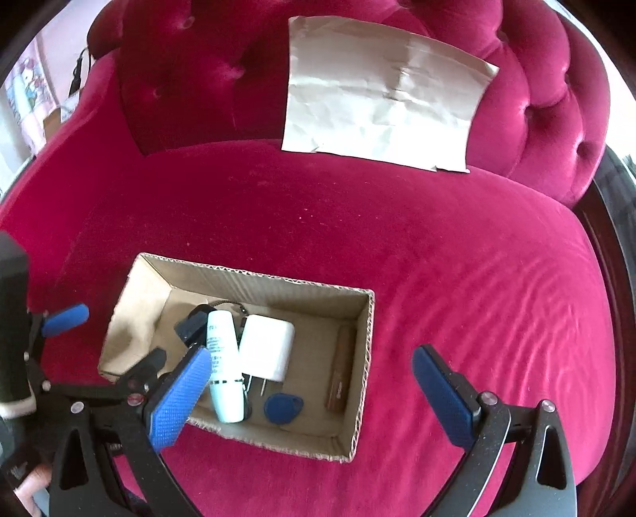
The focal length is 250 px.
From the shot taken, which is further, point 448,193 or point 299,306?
point 448,193

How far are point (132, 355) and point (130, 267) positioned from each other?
13.6 centimetres

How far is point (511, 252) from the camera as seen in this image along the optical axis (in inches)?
10.08

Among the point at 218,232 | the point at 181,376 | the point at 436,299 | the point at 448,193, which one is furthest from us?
the point at 448,193

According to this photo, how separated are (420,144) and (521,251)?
0.752 ft

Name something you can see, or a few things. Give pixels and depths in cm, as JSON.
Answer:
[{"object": "open cardboard box", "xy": [366, 358], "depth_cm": 14.5}, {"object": "brown stick", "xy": [340, 370], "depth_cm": 19.2}, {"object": "blue key fob", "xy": [283, 408], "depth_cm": 18.3}, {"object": "white tube", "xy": [225, 370], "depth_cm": 16.5}, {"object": "dark blue cylinder", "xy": [191, 326], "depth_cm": 19.1}, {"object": "white plug adapter", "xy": [266, 350], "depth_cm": 19.0}]

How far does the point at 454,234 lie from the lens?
0.27m

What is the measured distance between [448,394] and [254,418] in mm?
173

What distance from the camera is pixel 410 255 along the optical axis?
10.23 inches

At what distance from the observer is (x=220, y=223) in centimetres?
28.7

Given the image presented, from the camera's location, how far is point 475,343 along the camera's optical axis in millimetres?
211

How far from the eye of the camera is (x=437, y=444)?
168 millimetres

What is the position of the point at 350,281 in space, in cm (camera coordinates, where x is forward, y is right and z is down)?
(24.8, 3.7, 0.7)

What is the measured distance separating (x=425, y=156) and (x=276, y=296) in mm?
322

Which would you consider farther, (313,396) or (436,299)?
(436,299)

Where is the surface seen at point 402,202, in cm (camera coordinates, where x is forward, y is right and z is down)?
(29.6, 11.4, -9.5)

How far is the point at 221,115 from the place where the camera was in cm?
36.0

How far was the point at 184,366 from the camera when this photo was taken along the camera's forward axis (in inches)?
3.26
